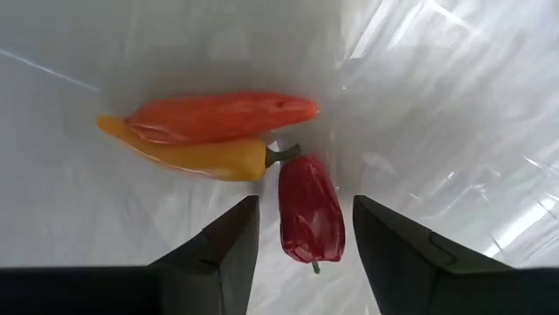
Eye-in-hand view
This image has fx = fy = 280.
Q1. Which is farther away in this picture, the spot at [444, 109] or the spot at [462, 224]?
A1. the spot at [462, 224]

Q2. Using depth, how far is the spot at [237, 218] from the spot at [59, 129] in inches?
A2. 3.0 in

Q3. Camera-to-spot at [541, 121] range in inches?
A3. 3.8 in

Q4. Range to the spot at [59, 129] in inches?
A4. 4.0 in

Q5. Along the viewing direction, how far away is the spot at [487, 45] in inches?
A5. 3.4 in

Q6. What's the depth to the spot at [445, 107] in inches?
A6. 3.8 in

